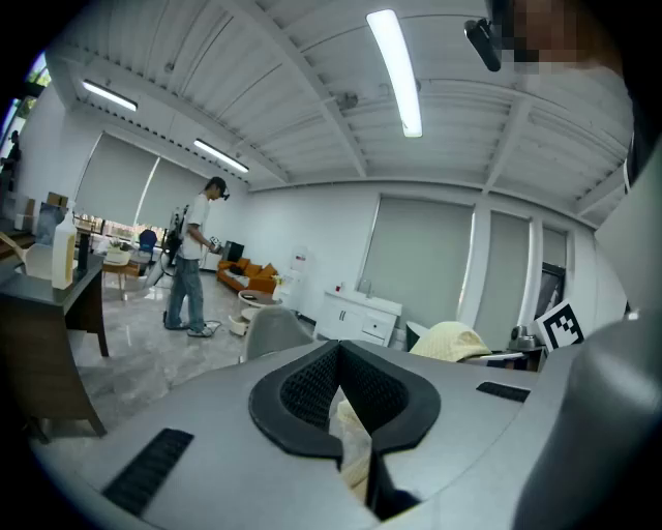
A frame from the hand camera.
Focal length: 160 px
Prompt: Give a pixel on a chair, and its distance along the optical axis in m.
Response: (x=271, y=330), 0.8 m

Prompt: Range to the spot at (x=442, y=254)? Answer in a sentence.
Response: The camera is 2.0 m from the spot at (x=442, y=254).

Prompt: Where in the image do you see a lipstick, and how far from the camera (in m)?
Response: This photo doesn't show any lipstick.

